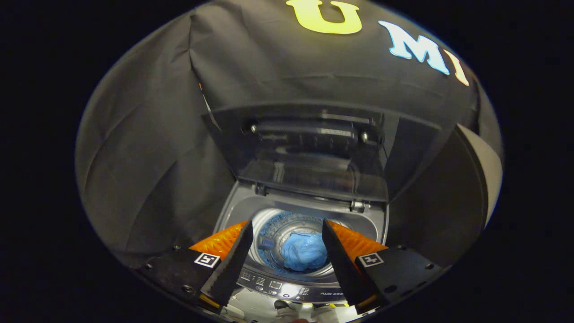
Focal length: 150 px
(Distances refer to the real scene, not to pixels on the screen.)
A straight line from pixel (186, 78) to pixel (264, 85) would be 13.9 inches long.
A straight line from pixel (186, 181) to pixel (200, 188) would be 3.4 inches long.
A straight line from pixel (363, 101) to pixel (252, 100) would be 19.7 inches long.
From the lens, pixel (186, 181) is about 21.8 inches away.
